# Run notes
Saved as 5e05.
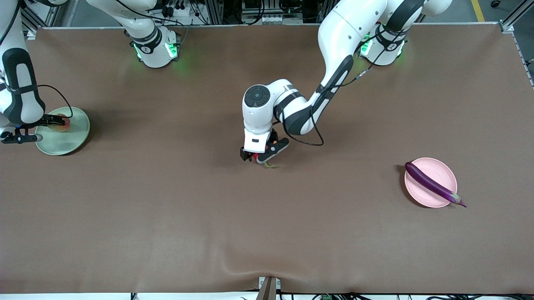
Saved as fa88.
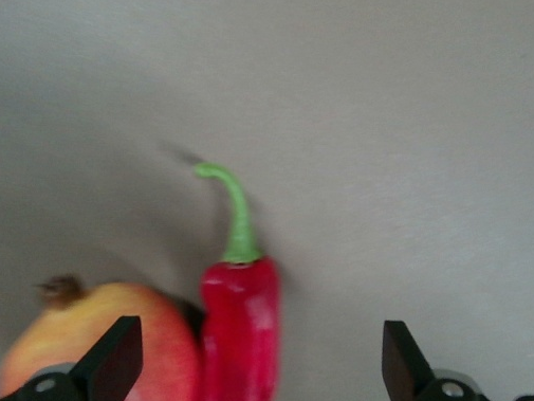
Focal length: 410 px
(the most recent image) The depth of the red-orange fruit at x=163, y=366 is 16.2 cm.
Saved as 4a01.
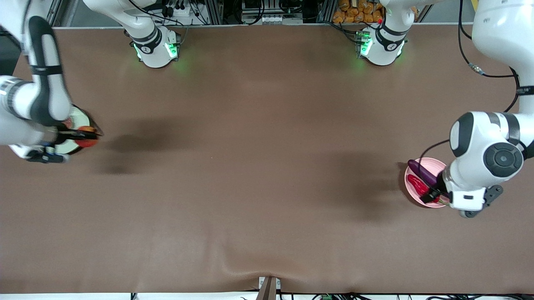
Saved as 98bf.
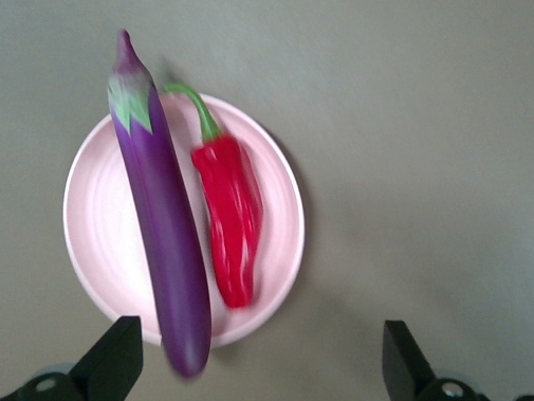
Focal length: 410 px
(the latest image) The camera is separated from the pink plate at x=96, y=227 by 35.4 cm.
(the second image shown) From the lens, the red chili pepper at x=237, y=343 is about 17.8 cm away.
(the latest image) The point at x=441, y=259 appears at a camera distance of 30.6 cm.
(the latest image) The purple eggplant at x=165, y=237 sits 29.4 cm from the camera.
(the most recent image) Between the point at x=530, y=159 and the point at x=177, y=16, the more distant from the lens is the point at x=177, y=16.
